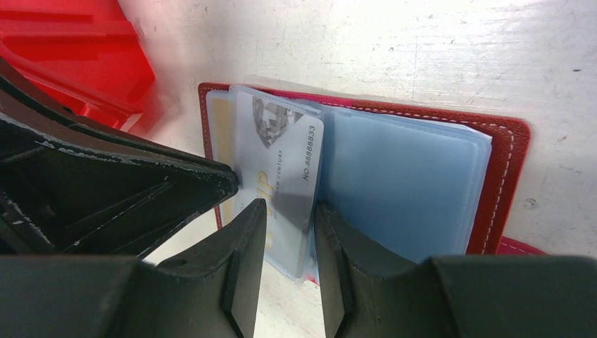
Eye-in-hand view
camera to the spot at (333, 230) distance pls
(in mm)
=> 101mm.
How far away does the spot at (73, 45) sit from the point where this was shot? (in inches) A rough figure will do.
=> 7in.
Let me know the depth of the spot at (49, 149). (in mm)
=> 110mm.
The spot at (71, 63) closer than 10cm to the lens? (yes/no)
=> No.
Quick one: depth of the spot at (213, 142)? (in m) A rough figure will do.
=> 0.18m.
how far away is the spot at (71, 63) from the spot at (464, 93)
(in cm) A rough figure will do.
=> 20cm.
